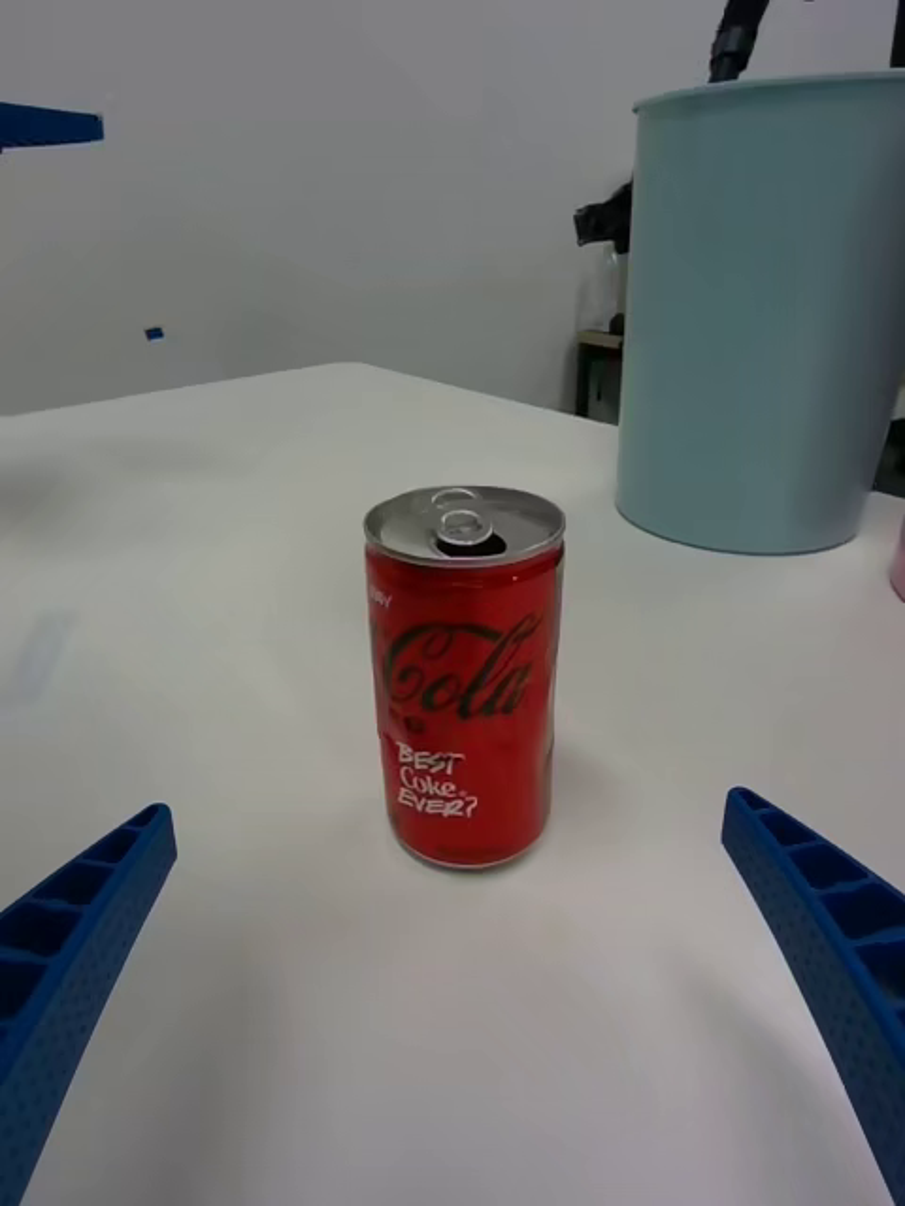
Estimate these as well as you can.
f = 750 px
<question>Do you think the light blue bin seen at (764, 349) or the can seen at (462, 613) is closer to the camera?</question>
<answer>The can is the nearer one.</answer>
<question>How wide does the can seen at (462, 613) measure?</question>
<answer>4.8 centimetres or so.</answer>
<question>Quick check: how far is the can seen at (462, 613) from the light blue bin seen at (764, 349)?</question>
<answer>My estimate is 27.2 centimetres.</answer>
